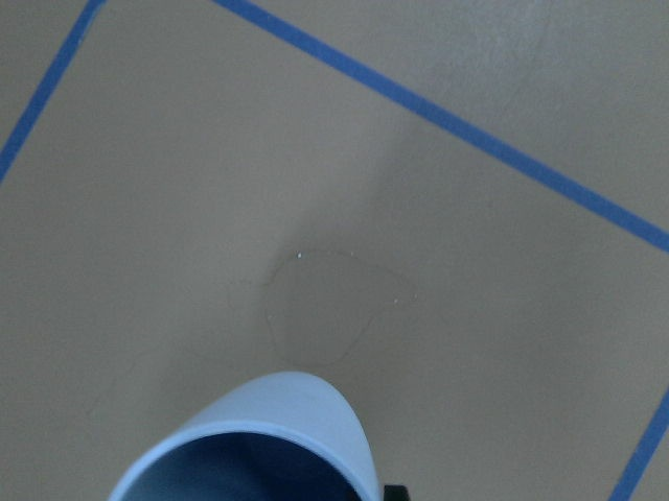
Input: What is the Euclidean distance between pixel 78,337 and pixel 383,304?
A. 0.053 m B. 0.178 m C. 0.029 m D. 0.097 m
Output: B
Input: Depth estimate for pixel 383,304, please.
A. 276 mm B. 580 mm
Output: A
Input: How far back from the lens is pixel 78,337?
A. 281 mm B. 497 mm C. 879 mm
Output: A
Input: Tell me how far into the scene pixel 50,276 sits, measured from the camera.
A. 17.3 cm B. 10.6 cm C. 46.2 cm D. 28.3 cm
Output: D
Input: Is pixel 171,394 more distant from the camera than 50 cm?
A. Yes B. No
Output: B
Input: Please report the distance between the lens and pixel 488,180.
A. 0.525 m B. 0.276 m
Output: B
